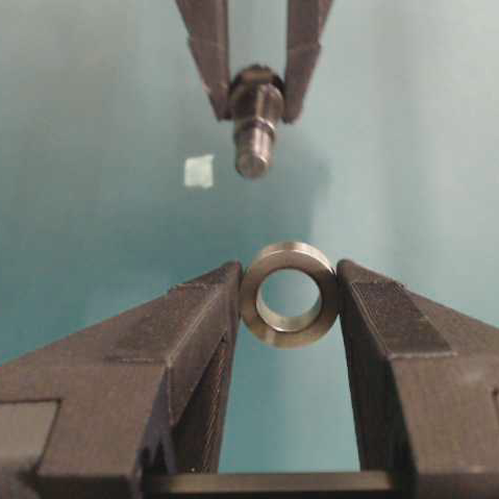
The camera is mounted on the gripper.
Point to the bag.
bag not found

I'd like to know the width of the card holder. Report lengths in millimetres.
can't see any card holder

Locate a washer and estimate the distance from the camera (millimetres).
column 290, row 295, 262 mm

